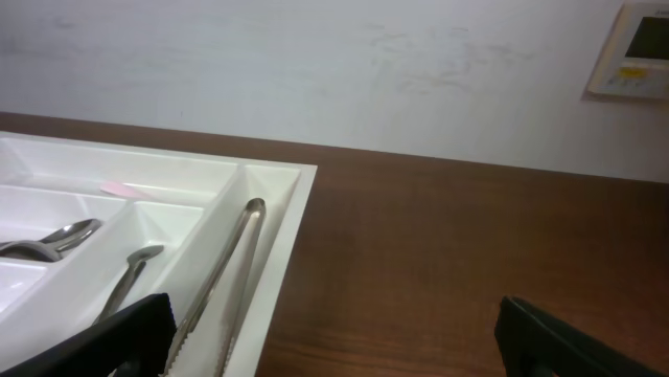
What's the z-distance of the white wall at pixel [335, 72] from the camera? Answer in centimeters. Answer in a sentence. The camera sees the white wall at pixel [335, 72] at a depth of 55.8 cm.
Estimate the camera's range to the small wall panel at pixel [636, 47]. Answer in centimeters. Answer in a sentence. In this image, the depth of the small wall panel at pixel [636, 47] is roughly 48.1 cm.
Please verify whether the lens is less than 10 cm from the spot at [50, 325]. nope
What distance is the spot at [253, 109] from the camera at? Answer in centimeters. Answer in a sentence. The spot at [253, 109] lies at roughly 60.8 cm from the camera.
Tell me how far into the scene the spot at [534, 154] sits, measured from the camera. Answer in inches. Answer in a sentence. The spot at [534, 154] sits 22.9 in from the camera.
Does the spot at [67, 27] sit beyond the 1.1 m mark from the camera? nope
